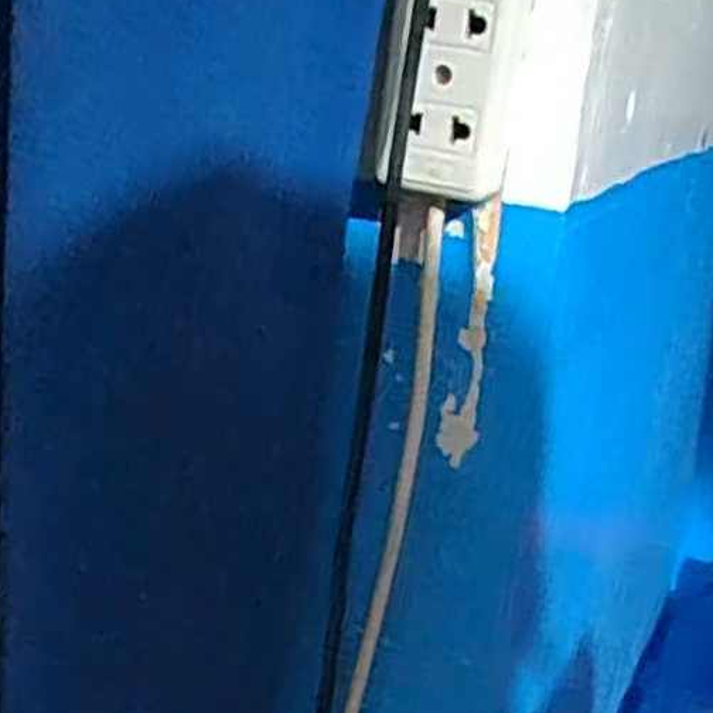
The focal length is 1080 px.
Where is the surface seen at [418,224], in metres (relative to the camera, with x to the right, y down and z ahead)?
(0.023, -0.049, 0.405)

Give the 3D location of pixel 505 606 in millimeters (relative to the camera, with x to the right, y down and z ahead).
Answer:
(147, 246, 1052)

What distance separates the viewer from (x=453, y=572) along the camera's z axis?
1.025 metres

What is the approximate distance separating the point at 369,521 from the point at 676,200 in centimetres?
40.6

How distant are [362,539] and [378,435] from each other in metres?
0.054

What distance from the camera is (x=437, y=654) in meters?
1.060

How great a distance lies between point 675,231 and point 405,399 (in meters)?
0.437

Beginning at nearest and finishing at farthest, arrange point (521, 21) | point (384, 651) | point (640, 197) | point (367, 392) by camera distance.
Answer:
point (521, 21) < point (367, 392) < point (640, 197) < point (384, 651)

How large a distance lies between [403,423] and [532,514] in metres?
0.611

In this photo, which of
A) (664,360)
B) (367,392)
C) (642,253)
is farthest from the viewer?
(664,360)

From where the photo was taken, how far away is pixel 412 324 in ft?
1.371

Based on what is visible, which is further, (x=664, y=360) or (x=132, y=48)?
(x=664, y=360)

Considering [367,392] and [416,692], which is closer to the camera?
[367,392]

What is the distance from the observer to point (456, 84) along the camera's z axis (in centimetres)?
36.6

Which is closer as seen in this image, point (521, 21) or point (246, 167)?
point (521, 21)

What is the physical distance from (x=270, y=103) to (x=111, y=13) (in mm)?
91

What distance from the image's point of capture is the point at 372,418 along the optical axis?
435 mm

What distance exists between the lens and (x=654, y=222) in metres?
0.772

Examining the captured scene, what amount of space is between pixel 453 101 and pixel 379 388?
0.119 metres

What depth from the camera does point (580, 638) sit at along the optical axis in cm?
106.0

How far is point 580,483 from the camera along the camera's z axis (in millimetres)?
1028

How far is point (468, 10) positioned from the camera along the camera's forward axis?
0.356 metres

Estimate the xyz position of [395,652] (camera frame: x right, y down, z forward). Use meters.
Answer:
(0.039, 0.293, 1.057)
